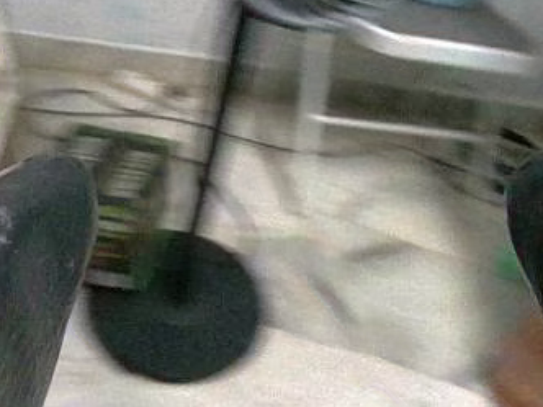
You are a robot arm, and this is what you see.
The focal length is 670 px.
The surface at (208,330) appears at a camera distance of 1001 millimetres.
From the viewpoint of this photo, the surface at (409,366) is 1076 millimetres away.
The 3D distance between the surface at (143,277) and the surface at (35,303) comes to 964 millimetres.
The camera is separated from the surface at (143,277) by 1020 millimetres.
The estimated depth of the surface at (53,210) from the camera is 80 millimetres.
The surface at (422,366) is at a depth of 1084 millimetres.
